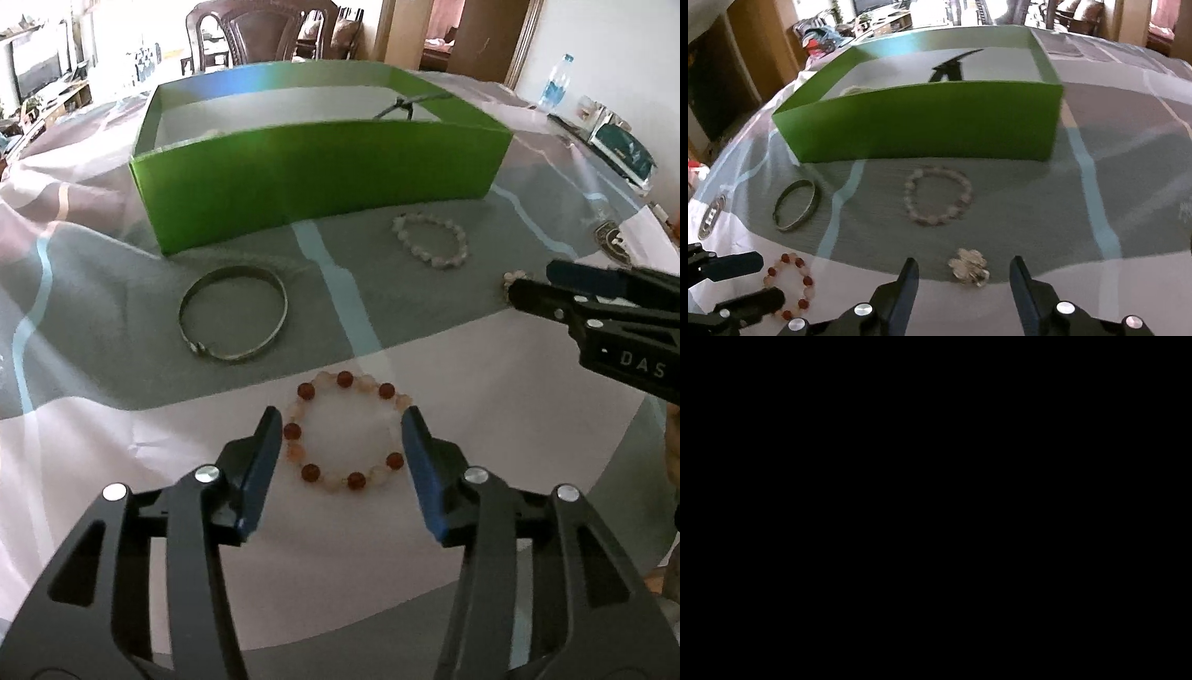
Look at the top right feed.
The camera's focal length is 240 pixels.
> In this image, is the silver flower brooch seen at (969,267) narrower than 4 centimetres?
yep
